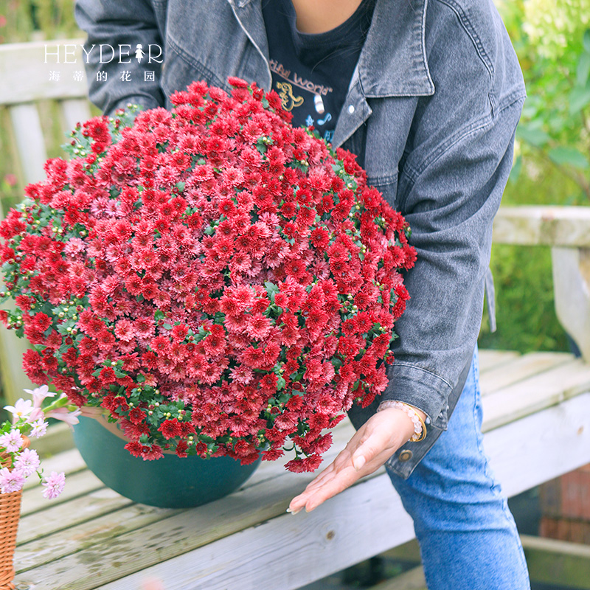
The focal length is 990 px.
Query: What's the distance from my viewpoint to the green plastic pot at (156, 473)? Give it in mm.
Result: approx. 1294 millimeters
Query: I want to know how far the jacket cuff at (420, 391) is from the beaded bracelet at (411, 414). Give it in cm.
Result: approx. 3.1 centimeters
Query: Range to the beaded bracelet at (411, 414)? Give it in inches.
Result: approx. 47.9 inches
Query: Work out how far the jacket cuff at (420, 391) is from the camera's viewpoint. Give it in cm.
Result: approx. 122.5 centimeters
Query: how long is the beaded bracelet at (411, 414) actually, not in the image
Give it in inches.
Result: approx. 2.6 inches
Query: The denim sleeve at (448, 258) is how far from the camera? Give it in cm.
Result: approx. 124.3 centimeters
